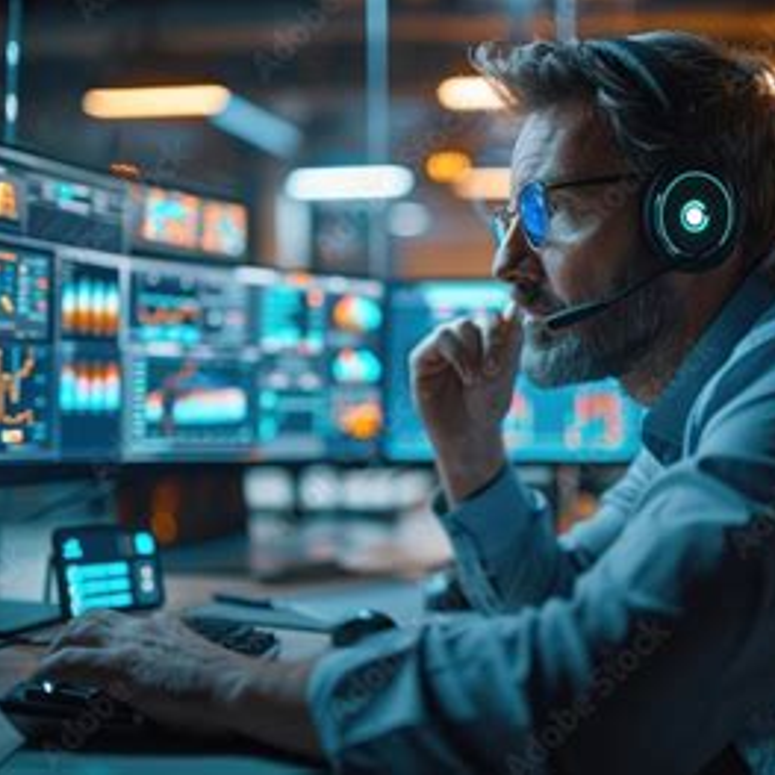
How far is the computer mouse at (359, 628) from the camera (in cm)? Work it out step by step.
Endpoints: (330, 639), (390, 615)
Physical span ≈ 7.9 cm
Span in the image = √((390 - 330)² + (639 - 615)²) = 65 px
Focal length ≈ 1040 px
Depth = focal length × physical span / span in the image = 1040 × 7.9 / 65 = 126.4 cm
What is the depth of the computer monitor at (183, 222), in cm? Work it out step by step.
Endpoints: (135, 213), (248, 231)
Physical span ≈ 19.6 cm
Span in the image = √((248 - 135)² + (231 - 213)²) = 114 px
Depth = focal length × physical span / span in the image = 1040 × 19.6 / 114 = 178.8 cm
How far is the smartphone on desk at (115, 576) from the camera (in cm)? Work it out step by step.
Endpoints: (53, 570), (162, 570)
Physical span ≈ 15.3 cm
Span in the image = 162 - 53 = 109 px
Depth = focal length × physical span / span in the image = 1040 × 15.3 / 109 = 146.0 cm
